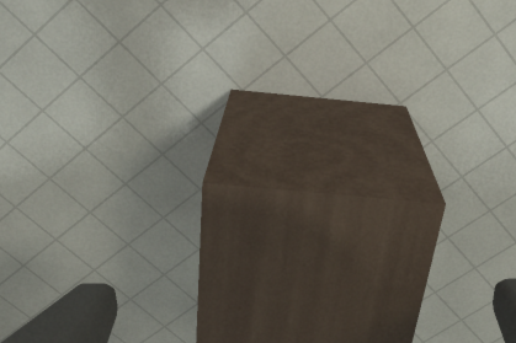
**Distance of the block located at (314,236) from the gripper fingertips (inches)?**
0.5 inches

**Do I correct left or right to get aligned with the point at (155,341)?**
Left

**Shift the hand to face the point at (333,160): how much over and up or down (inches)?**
0.2 inches right and 0.8 inches up

